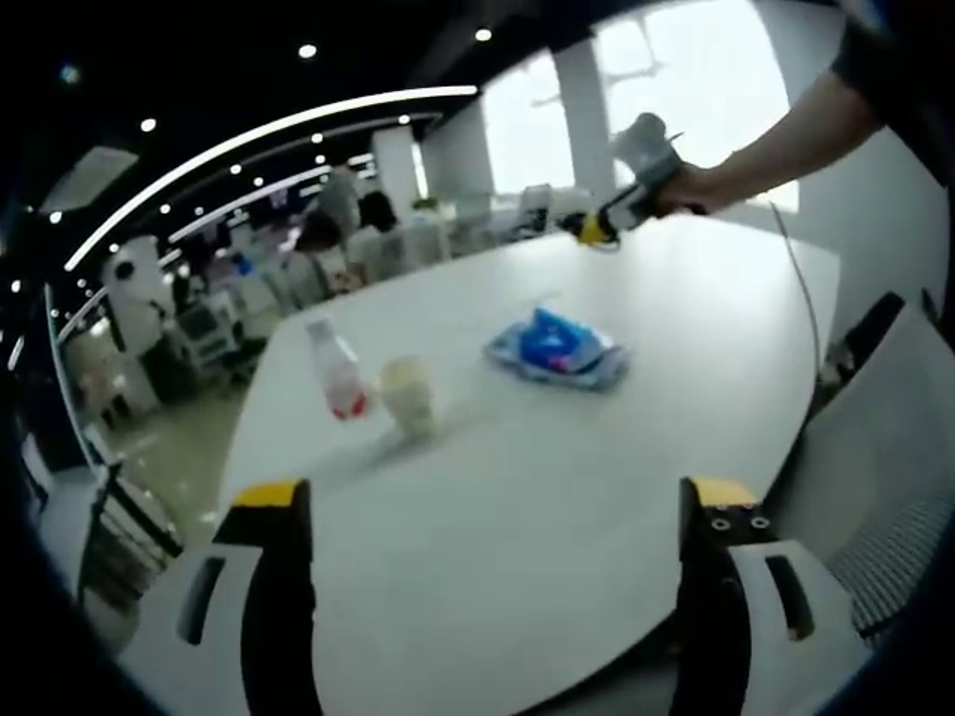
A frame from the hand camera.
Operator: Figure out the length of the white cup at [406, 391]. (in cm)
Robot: roughly 9.7 centimetres
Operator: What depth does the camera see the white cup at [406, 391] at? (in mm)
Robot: roughly 325 millimetres
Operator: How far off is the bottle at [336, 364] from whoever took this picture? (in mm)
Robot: roughly 294 millimetres
